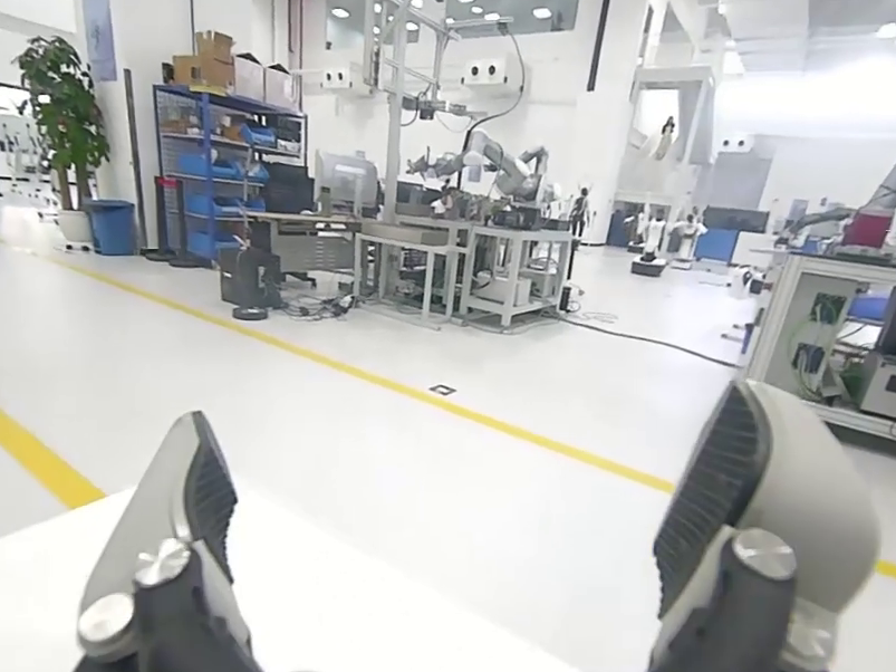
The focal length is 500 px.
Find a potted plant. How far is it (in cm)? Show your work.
Position in the image: (54, 74)
Edge pixels: (46, 144), (104, 127)
Size in the image = √((104 - 46)² + (144 - 127)²) = 60 px
True size ≈ 52.7 cm
Distance from the camera = focal length × true size / size in the image = 500 × 52.7 / 60 = 439.2 cm
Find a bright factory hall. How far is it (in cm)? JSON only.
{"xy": [490, 164], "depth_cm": 378.6}
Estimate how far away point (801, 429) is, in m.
0.081
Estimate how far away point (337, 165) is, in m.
4.267
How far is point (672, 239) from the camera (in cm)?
667.9
